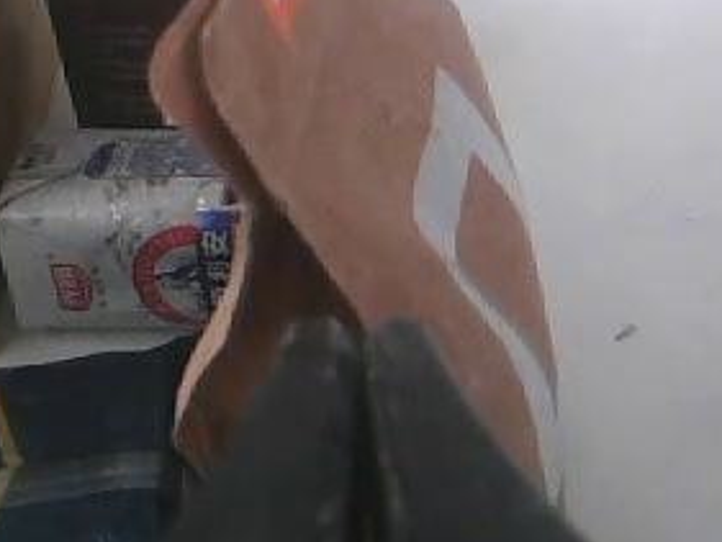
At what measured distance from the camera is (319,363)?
10.9 centimetres

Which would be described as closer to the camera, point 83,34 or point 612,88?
point 83,34

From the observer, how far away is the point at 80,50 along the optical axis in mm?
368

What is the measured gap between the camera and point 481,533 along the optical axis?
0.274ft

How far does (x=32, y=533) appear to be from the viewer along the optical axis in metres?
0.293

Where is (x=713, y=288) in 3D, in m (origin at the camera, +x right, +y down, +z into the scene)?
(0.103, 0.005, 0.379)

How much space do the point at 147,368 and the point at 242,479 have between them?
0.245 m

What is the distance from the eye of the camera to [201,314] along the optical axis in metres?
0.363

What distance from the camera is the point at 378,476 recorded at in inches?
3.69

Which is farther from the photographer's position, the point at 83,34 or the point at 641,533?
the point at 83,34

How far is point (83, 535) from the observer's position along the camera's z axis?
0.291 m

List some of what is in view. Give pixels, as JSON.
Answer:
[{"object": "pouch", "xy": [376, 142]}]

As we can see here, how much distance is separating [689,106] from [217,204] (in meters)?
0.191

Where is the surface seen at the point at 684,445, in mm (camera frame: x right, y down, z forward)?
(83, 44, 338)

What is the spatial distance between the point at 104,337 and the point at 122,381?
51mm

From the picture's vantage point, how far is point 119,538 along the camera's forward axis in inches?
11.41

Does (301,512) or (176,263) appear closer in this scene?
(301,512)

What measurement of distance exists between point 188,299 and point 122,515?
0.080 meters
